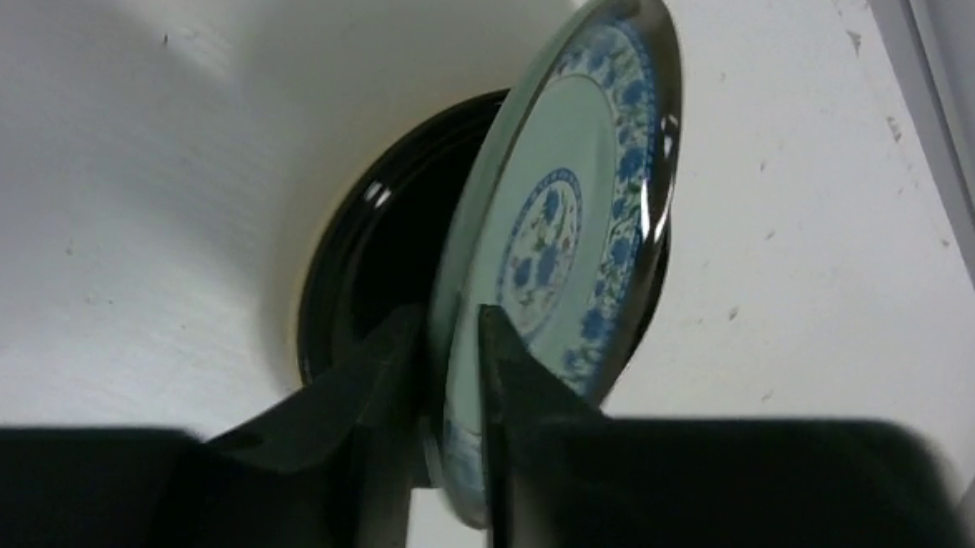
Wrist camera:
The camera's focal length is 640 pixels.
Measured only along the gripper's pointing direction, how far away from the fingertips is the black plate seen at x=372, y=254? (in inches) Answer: About 1.2 in.
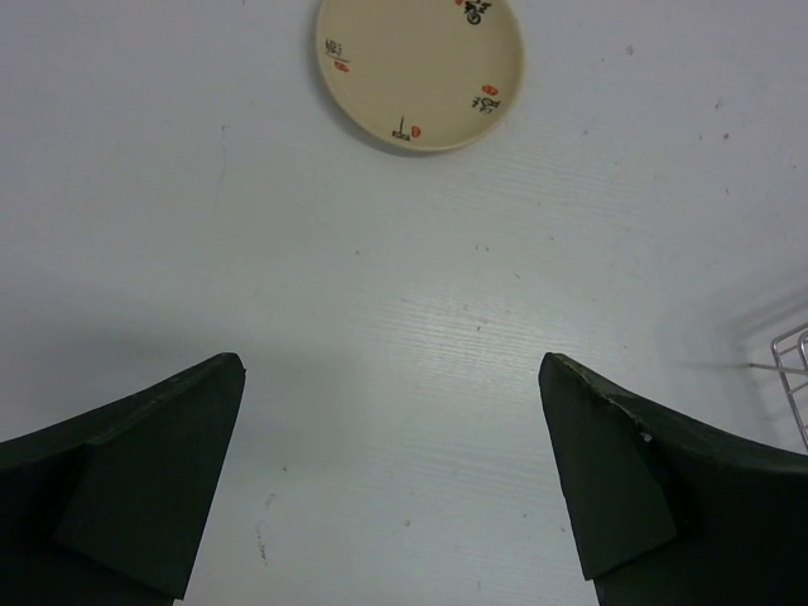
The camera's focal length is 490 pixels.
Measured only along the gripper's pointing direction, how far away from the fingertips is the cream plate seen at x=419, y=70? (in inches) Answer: About 10.7 in.
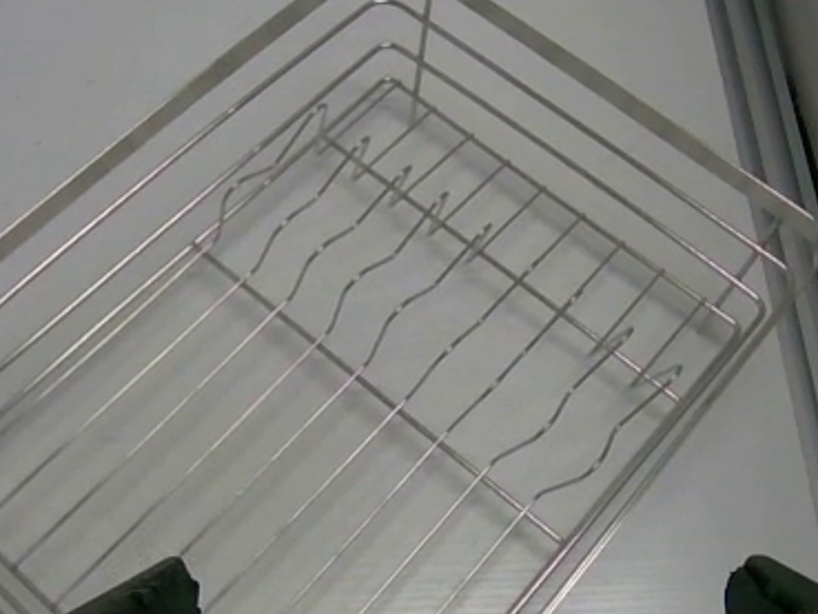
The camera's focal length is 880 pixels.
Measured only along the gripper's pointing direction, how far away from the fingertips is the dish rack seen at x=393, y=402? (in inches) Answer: About 10.5 in.
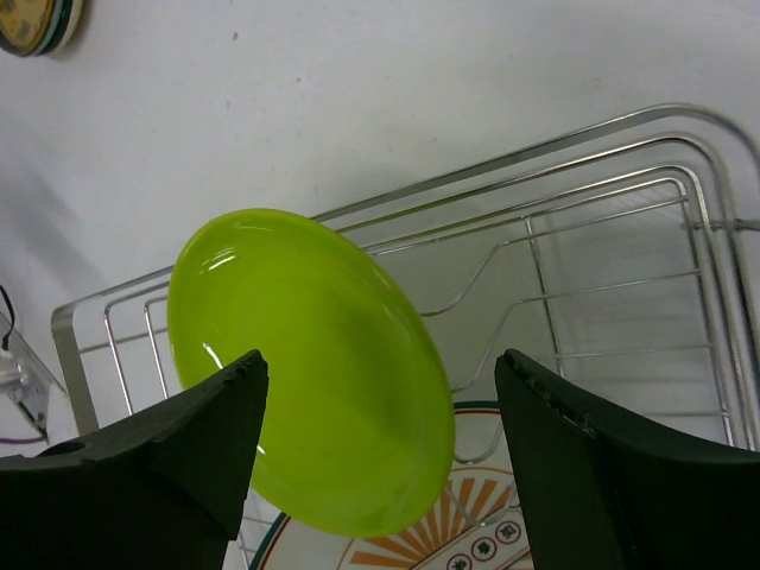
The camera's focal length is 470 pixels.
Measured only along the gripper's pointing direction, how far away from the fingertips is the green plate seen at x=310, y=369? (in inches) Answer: About 1.1 in.
